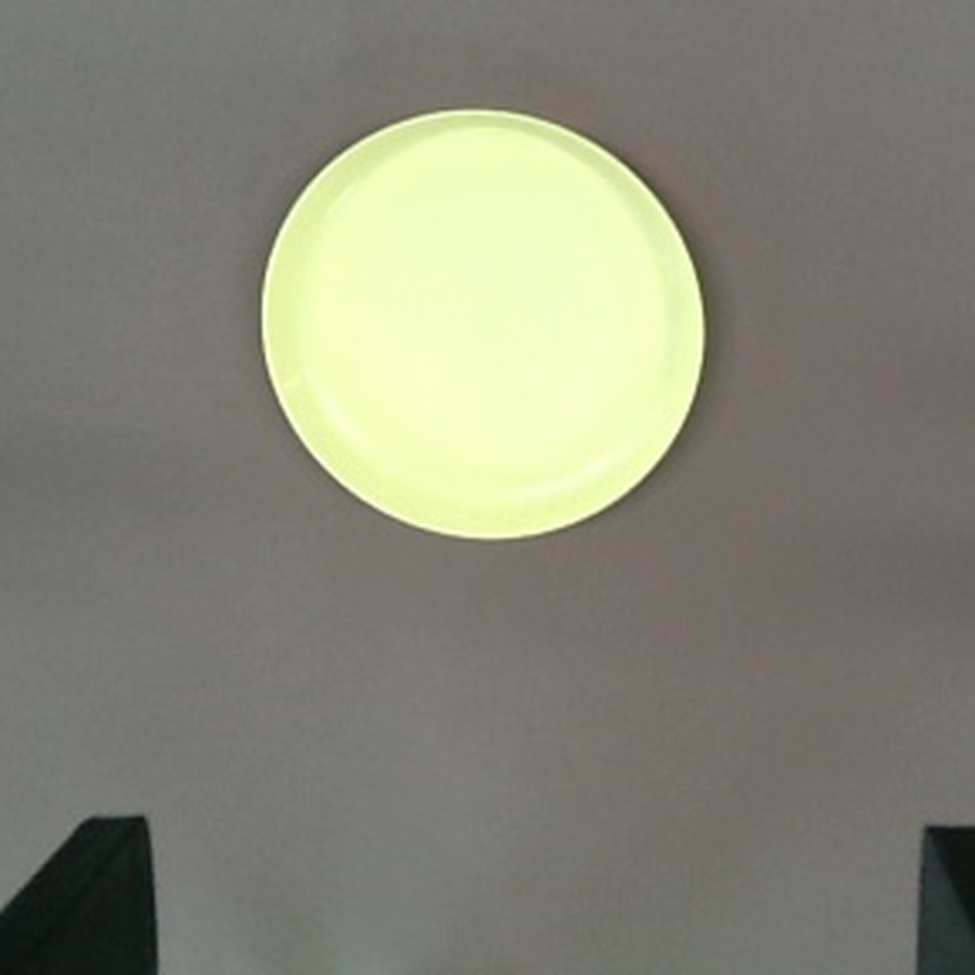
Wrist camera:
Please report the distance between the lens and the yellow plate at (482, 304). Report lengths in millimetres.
Maybe 556 millimetres.
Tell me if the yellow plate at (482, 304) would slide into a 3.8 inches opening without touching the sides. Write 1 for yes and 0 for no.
0
